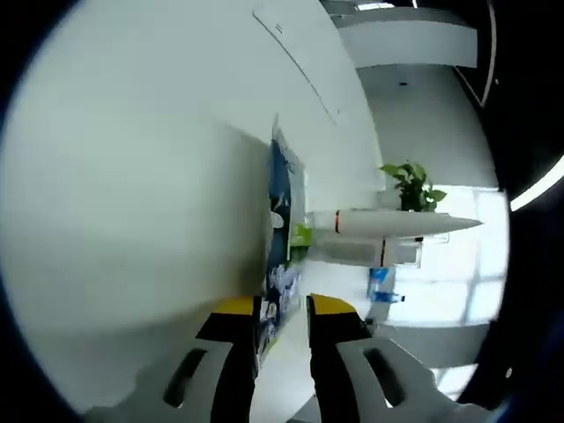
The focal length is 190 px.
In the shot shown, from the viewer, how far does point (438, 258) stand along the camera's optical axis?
1.594 m

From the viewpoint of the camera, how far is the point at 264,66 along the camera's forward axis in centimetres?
13.5

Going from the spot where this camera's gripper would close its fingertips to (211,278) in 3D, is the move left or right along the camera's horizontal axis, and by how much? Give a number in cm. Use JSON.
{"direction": "left", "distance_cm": 4.2}

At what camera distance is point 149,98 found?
6.3 centimetres

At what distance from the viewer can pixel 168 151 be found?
0.079 m

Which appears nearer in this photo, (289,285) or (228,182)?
(228,182)

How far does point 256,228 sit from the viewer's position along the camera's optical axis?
136 millimetres

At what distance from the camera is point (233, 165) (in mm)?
117

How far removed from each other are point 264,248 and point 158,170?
9.7 cm

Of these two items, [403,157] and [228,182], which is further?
[403,157]

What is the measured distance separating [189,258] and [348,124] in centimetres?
41.4

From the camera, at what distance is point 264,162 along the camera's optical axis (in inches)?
5.57

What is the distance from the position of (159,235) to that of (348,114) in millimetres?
457

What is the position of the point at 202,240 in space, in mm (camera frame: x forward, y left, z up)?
(98, 47, -16)

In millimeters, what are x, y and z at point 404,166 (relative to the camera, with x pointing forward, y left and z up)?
(759, -583, 217)

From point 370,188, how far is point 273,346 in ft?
2.073

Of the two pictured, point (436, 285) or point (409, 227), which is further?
point (436, 285)

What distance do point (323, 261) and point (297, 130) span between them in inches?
5.52

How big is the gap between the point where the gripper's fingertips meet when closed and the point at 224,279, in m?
0.040

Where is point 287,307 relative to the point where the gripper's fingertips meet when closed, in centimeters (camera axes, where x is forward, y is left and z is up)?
(3.6, -0.5, -4.0)

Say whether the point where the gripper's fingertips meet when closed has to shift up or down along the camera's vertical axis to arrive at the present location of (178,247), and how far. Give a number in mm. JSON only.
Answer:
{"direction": "up", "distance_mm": 32}

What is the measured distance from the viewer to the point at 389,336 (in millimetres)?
1656

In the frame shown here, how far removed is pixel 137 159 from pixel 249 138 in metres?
0.081

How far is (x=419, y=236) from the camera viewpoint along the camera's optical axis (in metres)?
0.139

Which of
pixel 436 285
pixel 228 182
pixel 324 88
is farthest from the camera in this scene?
pixel 436 285

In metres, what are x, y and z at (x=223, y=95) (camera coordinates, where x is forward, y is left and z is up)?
(0.104, 0.042, 0.078)

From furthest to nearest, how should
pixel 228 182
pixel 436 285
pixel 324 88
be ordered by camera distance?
1. pixel 436 285
2. pixel 324 88
3. pixel 228 182
